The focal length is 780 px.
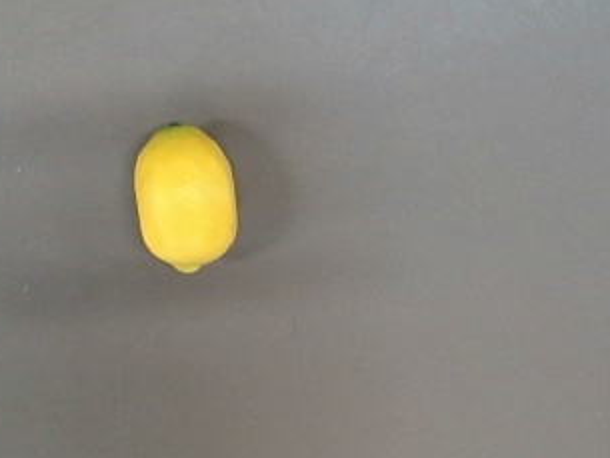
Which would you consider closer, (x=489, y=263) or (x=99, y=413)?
(x=489, y=263)

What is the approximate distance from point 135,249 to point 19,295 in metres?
0.090

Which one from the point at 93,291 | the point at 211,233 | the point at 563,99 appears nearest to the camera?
the point at 211,233

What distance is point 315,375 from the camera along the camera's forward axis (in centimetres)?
54.1

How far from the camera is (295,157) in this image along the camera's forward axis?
50.2 centimetres

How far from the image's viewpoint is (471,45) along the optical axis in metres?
0.481

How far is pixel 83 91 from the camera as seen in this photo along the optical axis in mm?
495

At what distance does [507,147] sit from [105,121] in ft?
0.849

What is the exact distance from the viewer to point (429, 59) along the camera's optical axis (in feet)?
1.589

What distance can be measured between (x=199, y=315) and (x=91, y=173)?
0.394ft

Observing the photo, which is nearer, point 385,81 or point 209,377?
point 385,81

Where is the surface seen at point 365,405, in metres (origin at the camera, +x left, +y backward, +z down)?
(-0.042, -0.546, 0.124)

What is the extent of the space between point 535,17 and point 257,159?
7.62 inches

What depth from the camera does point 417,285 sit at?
52.2 cm

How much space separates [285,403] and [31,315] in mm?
188

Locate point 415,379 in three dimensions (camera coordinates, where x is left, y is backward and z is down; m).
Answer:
(-0.076, -0.540, 0.105)

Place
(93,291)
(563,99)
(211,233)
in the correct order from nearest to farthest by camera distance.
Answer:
(211,233) → (563,99) → (93,291)

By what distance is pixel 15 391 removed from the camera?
0.550 metres

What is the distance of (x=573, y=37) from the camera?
47.8 cm

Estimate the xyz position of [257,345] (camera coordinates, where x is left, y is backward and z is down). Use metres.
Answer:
(0.034, -0.537, 0.081)

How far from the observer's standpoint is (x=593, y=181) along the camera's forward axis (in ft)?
1.643

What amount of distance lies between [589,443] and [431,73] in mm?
285
